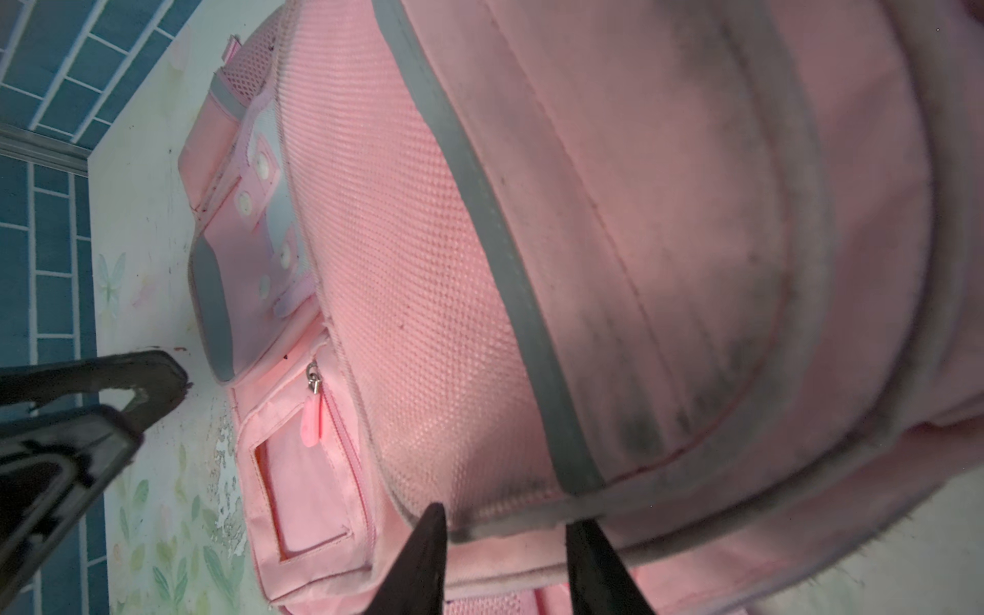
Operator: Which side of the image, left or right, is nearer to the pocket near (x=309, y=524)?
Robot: Left
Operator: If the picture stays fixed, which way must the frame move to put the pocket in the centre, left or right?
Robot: Left
